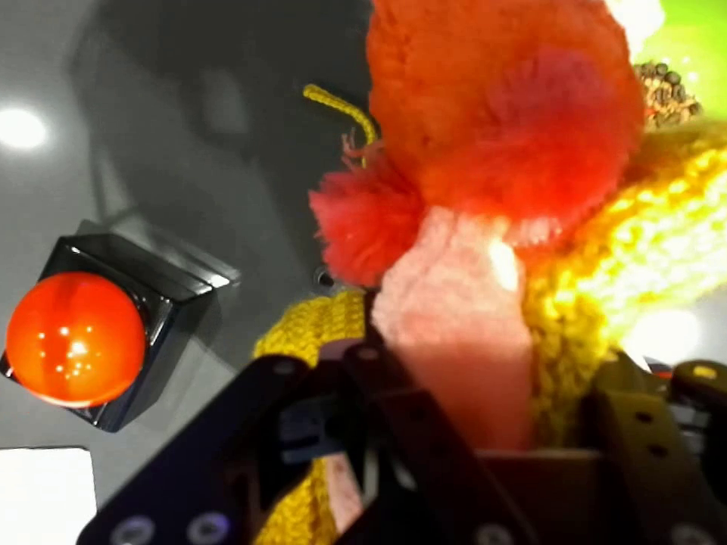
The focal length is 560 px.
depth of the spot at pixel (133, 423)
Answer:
45.5 centimeters
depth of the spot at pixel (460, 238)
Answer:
12.9 centimeters
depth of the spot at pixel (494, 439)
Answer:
11.8 centimeters
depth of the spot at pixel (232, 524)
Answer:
8.0 centimeters
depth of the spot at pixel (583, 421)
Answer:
12.0 centimeters
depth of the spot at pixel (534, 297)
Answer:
12.5 centimeters
